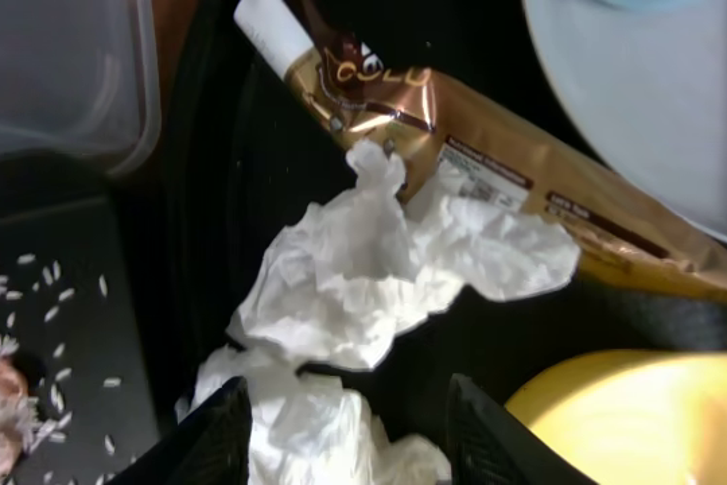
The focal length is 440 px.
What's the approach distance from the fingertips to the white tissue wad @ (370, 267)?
The white tissue wad @ (370, 267) is 1.2 inches ahead.
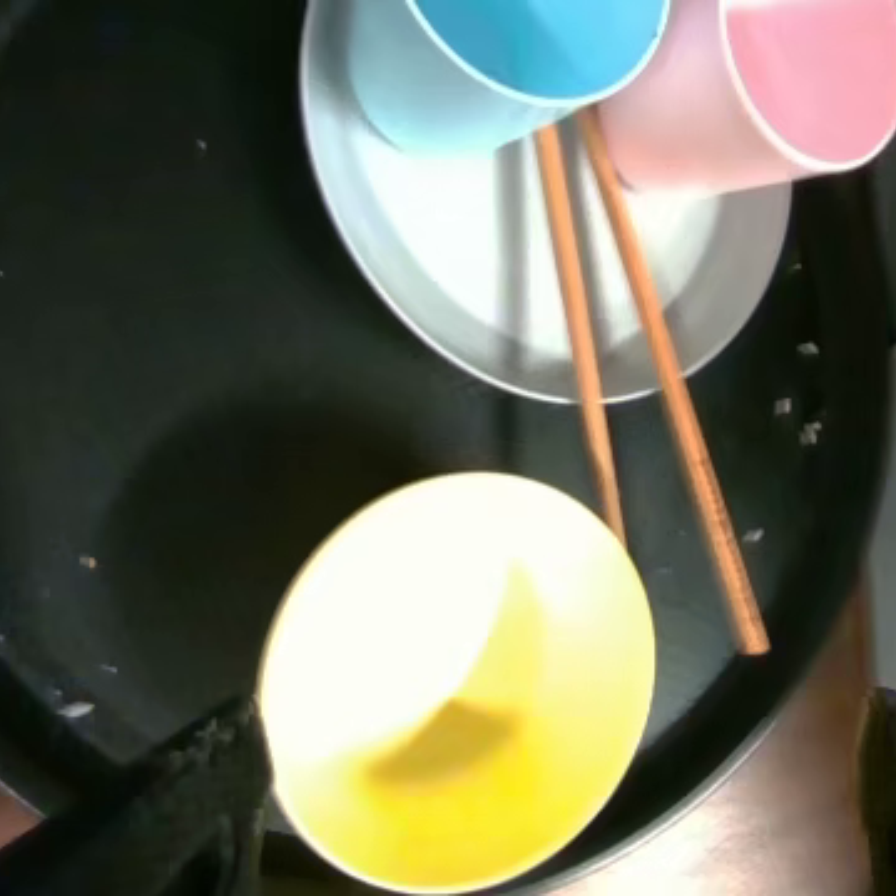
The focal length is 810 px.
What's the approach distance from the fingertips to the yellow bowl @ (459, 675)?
The yellow bowl @ (459, 675) is 5.7 inches ahead.
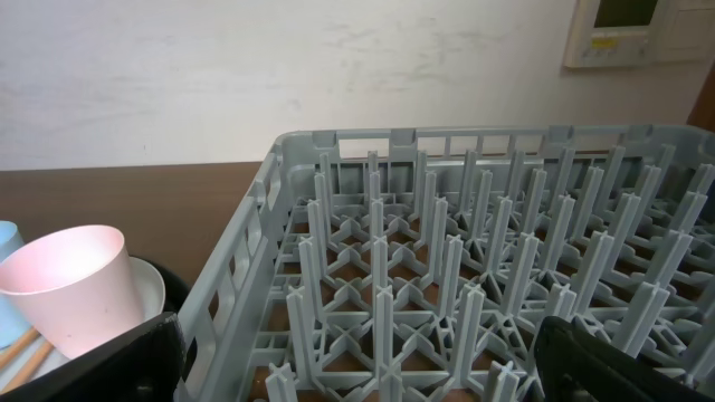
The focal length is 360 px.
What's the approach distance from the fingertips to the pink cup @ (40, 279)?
The pink cup @ (40, 279) is 5.8 inches ahead.
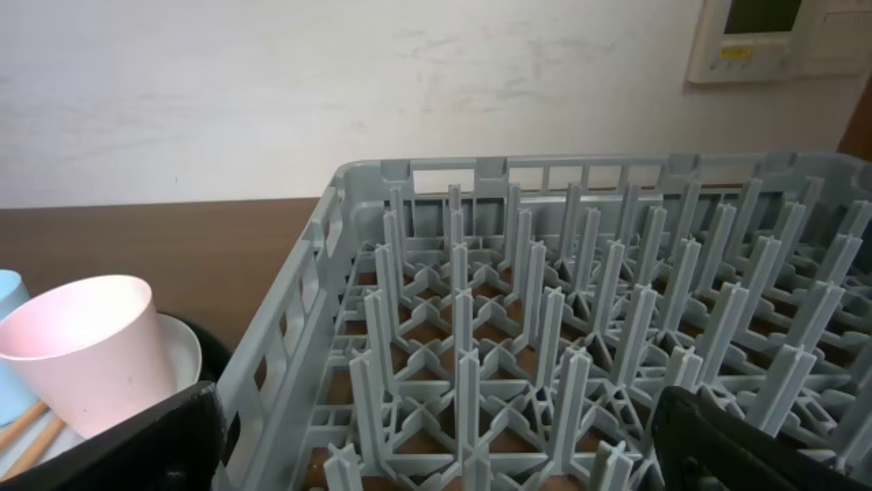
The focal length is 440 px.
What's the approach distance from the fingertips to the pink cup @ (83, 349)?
The pink cup @ (83, 349) is 4.5 inches ahead.
